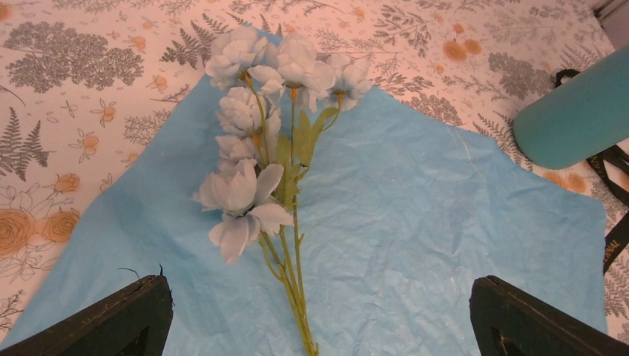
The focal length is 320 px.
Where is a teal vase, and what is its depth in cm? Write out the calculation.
Location: (572, 124)
Edges: (566, 83), (605, 147)
Size in pixels = sqrt((605 - 566)^2 + (147 - 83)^2) = 75 px
Actual size ≈ 8.9 cm
Distance from the camera = focal length * actual size / size in pixels = 320 * 8.9 / 75 = 38.0 cm
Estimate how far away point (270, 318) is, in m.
0.284
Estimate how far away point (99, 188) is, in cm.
29.1
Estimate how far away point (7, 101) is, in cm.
29.9
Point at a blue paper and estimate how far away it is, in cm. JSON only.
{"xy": [426, 216], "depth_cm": 36.3}
